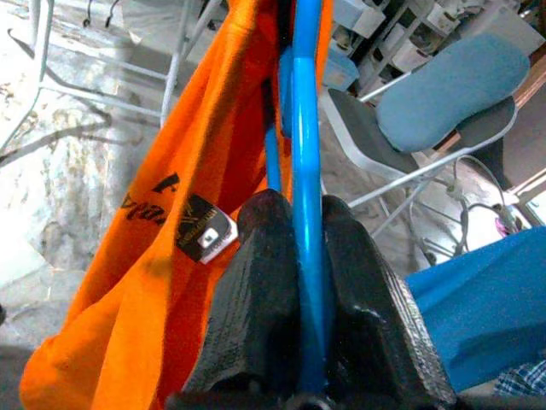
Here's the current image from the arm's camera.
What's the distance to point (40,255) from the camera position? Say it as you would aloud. Seventy-nine centimetres
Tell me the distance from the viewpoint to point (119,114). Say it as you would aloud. One hundred seventeen centimetres
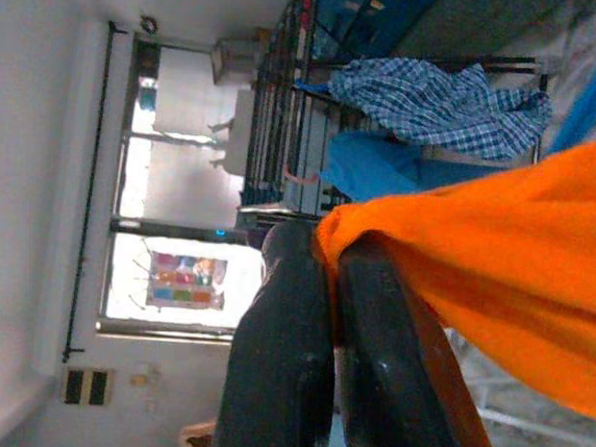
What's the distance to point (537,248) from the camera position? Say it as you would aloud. Eight centimetres
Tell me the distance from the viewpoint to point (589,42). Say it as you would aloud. One hundred six centimetres
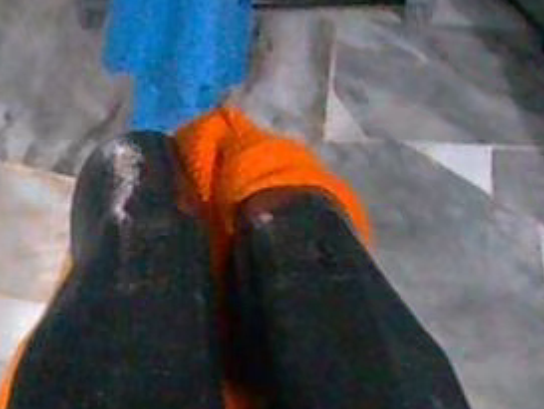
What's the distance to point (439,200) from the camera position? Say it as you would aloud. One hundred sixteen centimetres
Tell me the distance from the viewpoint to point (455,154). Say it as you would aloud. One hundred twenty-two centimetres
